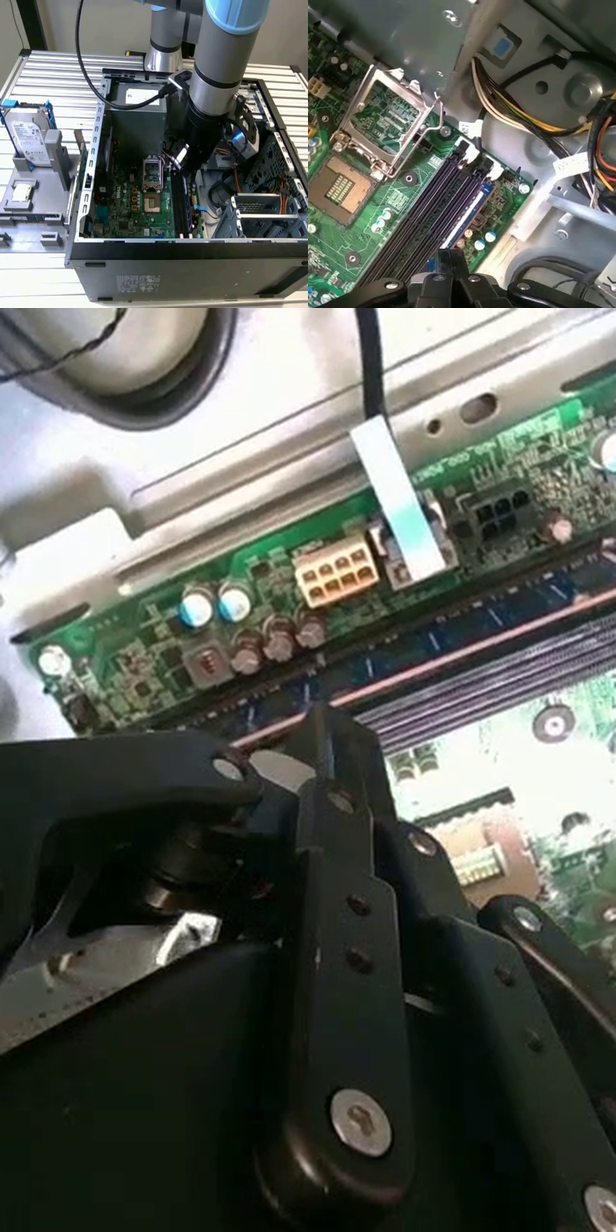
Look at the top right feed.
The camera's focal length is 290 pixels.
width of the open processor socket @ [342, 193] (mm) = 41
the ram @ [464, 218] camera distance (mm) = 190
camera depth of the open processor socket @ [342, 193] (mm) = 214
